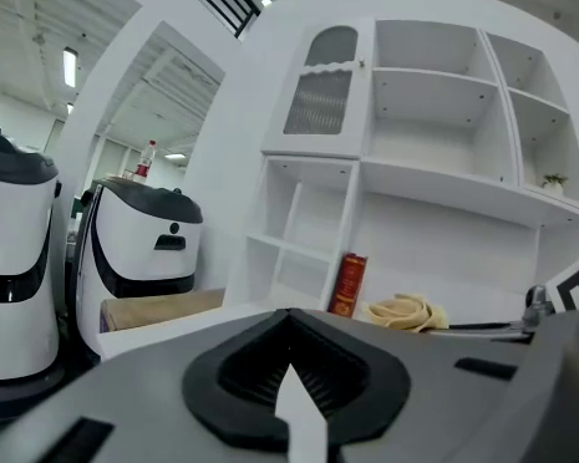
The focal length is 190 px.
In camera coordinates, the point at [194, 130] has a depth of 10.4 feet.
The distance between the lens and the cloth located at [405, 310] is 0.6 feet.
The distance from the camera to the point at [157, 166] comes out to 14.6 feet.
Measured from the camera, the farther of the point at [198, 86] and the point at [390, 108] is the point at [198, 86].
Straight-line distance, the point at [223, 130] to the cloth located at [405, 310]: 4.7 feet.
Relative to the camera, the point at [290, 81] sits at a depth of 1.7 feet.
The actual distance between the point at [194, 130] and the point at [290, 81] is close to 11.7 feet.
Seen from the camera, the point at [223, 130] lies at a depth of 4.0 feet.
